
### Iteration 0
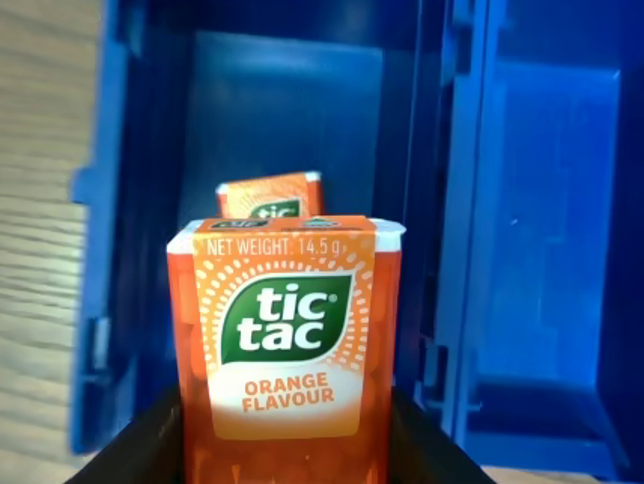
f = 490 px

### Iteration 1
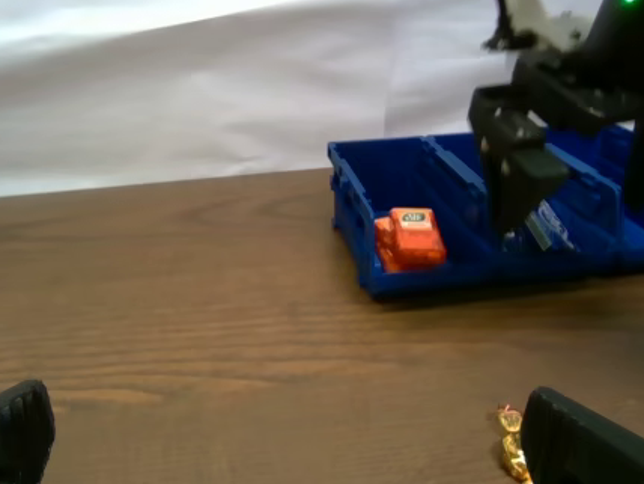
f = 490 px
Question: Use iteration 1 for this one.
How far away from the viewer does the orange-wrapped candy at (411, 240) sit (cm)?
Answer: 39.5 cm

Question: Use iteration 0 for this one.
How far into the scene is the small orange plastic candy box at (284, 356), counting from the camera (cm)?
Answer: 8.1 cm


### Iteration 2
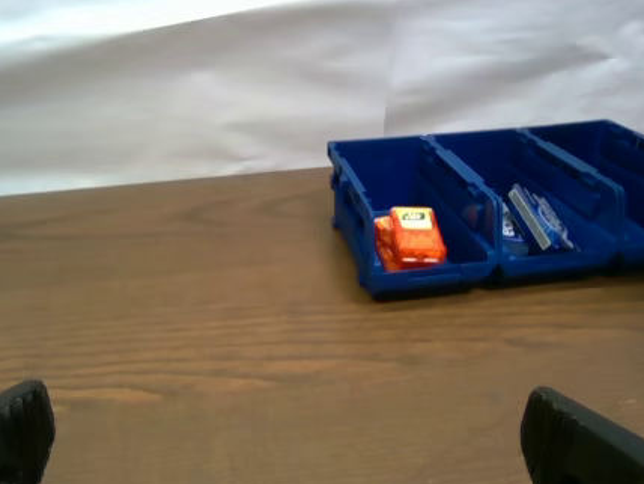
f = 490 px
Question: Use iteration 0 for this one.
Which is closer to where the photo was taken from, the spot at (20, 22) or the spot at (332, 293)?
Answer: the spot at (332, 293)

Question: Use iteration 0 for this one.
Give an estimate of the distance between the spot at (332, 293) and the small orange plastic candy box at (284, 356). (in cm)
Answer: 1.3 cm

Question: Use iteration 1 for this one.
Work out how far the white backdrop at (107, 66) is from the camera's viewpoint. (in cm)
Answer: 52.1 cm

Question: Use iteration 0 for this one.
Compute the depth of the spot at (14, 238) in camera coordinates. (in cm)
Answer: 19.7 cm

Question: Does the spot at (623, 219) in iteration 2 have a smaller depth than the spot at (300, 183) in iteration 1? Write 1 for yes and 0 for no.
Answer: 1

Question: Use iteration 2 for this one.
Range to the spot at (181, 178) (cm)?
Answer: 60.4 cm

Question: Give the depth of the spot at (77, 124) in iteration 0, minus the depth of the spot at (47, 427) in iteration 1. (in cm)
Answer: 10.4 cm

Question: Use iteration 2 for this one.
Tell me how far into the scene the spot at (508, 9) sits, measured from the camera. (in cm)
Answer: 56.5 cm

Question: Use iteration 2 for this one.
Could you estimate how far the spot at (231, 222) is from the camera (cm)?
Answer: 51.4 cm

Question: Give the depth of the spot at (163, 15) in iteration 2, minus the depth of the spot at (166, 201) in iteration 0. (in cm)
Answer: 33.4 cm

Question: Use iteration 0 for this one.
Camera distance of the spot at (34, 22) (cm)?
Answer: 19.8 cm

